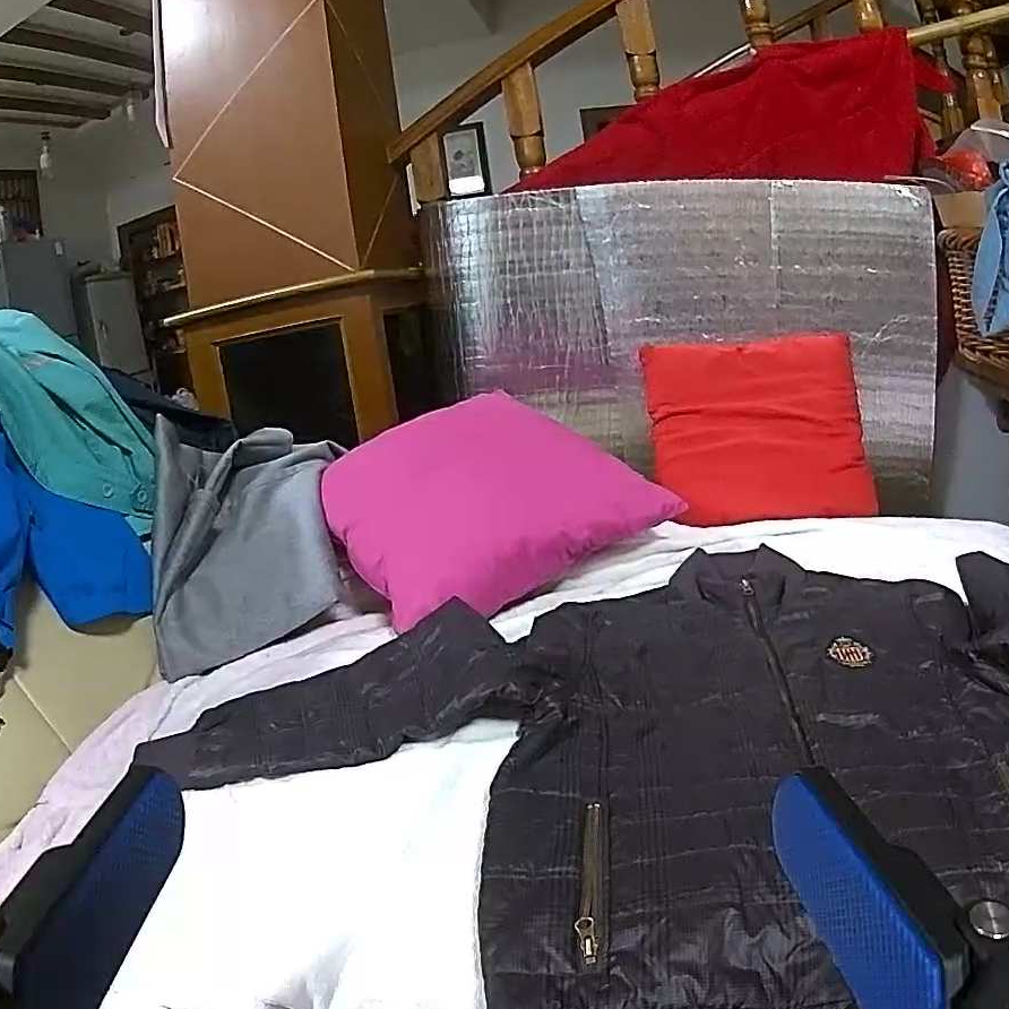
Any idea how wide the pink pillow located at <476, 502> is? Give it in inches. 14.1
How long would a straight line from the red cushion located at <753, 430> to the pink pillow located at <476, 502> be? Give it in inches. 22.9
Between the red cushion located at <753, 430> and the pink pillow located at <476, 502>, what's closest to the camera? pink pillow
